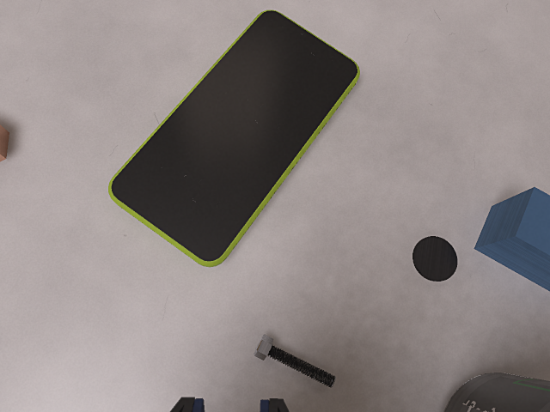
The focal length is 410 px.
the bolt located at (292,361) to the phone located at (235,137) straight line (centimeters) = 11.6
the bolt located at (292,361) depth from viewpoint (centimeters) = 19.2
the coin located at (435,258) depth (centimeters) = 21.8
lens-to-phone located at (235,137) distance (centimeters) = 21.9
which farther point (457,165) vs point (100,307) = point (457,165)
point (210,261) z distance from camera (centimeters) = 20.0
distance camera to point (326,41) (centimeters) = 25.1
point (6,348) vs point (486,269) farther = point (486,269)
